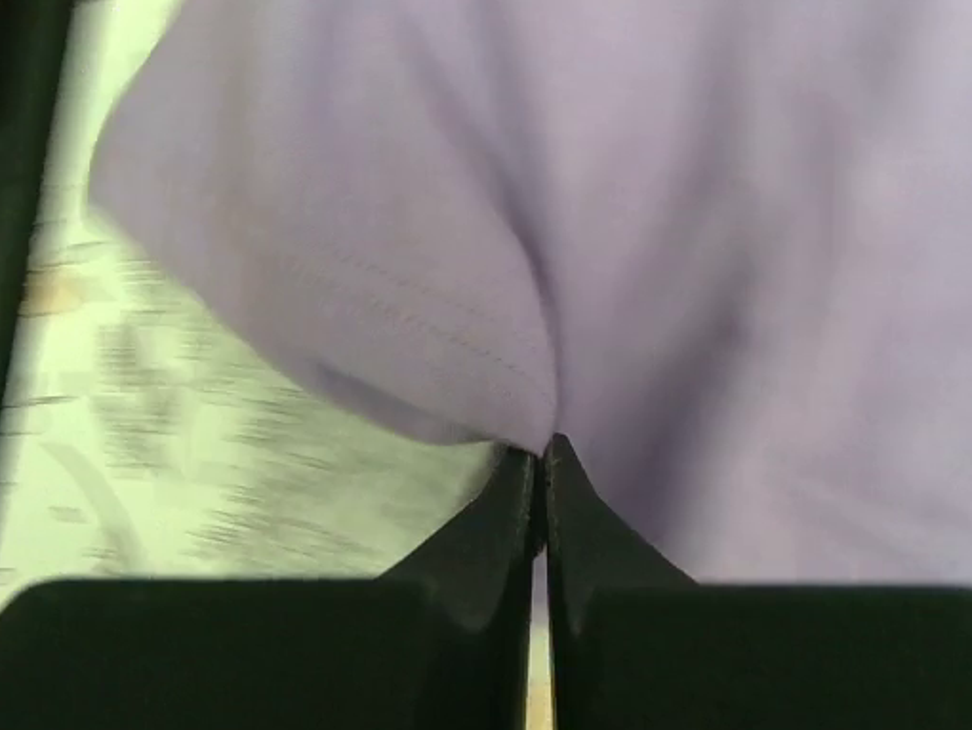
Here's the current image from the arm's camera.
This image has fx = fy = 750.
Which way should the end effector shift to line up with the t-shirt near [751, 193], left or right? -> right
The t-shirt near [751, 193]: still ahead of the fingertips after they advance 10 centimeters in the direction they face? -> nope
